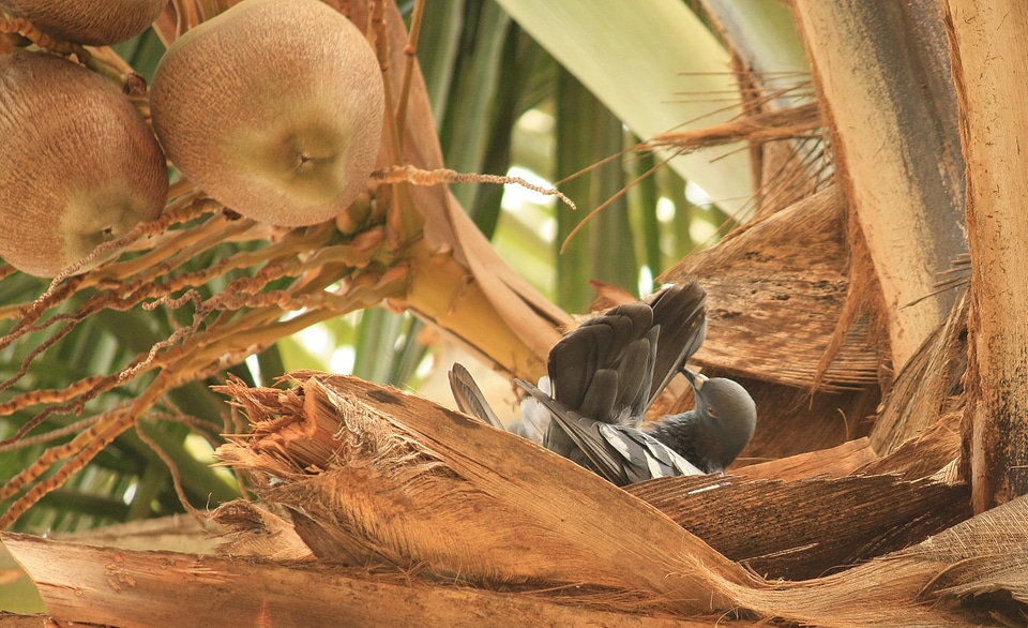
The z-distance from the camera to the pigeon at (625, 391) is 5ft.
